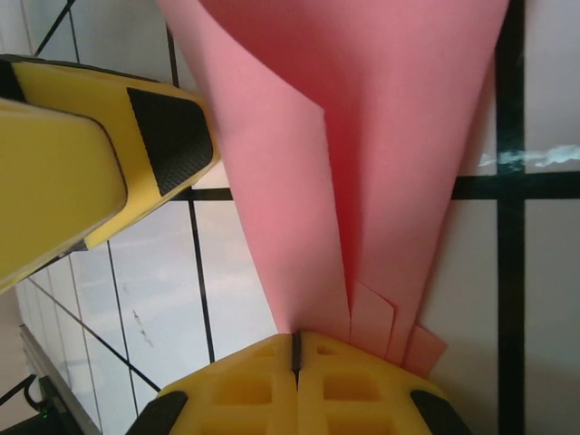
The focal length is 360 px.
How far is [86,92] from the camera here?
0.092 metres

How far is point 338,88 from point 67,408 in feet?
1.534

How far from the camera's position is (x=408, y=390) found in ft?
0.206

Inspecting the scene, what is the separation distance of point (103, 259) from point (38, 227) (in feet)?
0.582

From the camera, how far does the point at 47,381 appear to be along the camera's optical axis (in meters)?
0.453

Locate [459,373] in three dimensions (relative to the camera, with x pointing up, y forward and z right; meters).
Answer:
(-0.029, 0.067, 0.032)

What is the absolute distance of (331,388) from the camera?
0.231ft

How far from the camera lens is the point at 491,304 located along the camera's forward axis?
2.40 inches

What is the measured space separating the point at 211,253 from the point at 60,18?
17.5 cm

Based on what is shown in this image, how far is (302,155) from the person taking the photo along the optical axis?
0.076 metres

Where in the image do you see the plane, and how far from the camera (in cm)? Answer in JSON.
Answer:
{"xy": [362, 136], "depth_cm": 6.5}

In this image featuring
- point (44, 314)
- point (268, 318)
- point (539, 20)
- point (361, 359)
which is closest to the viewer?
point (539, 20)

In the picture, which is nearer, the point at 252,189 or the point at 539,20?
the point at 539,20

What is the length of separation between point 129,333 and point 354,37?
0.198m

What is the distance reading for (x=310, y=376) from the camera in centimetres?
6.8

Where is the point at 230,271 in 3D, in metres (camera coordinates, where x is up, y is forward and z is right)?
(-0.016, 0.116, -0.019)

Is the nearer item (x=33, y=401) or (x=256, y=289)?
(x=256, y=289)

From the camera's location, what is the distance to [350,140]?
0.068 meters
